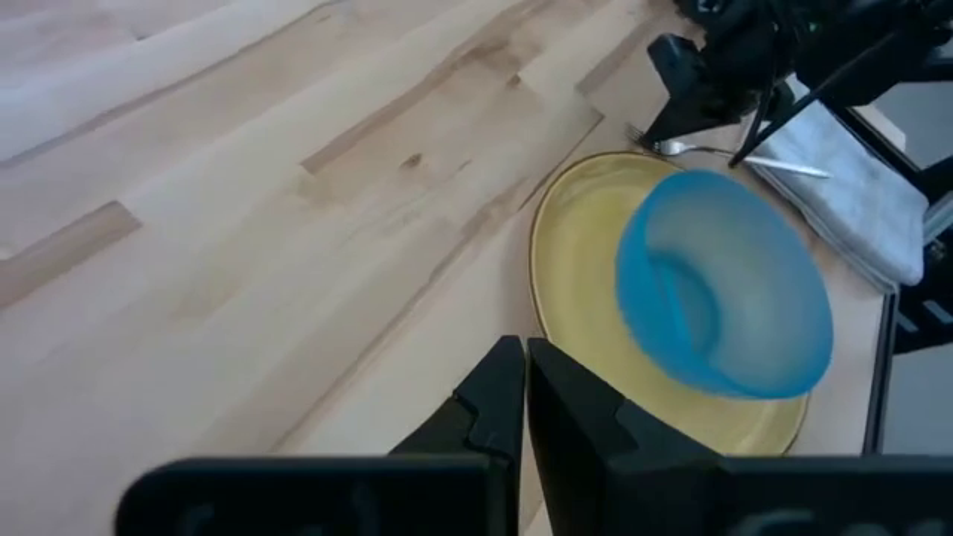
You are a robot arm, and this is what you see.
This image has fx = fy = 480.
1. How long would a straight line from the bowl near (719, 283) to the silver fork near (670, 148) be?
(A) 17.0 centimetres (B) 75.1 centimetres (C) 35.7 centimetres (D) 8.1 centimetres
(A) 17.0 centimetres
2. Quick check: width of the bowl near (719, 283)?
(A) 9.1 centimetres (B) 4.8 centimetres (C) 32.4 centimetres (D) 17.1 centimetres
(D) 17.1 centimetres
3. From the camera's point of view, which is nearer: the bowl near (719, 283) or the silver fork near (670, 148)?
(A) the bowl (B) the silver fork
(A) the bowl
